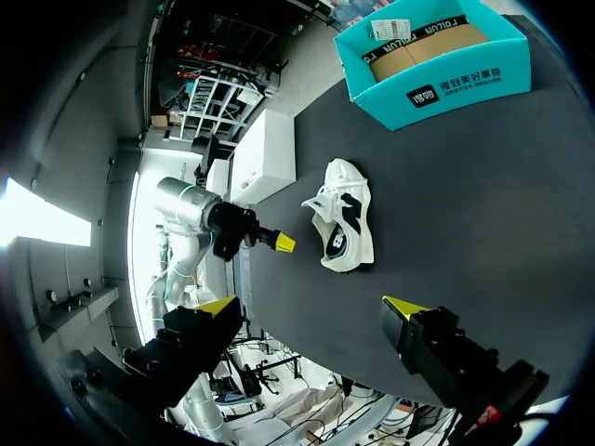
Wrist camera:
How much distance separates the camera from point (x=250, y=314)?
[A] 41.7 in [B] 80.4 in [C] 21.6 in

A

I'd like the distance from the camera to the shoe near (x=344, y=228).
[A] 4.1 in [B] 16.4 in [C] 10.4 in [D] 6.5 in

B

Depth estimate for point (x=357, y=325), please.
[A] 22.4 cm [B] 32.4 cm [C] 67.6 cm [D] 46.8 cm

D

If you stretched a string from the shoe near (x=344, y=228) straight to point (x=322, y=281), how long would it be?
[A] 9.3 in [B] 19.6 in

A

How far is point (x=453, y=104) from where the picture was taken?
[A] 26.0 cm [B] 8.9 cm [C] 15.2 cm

A

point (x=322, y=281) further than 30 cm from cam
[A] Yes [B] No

A

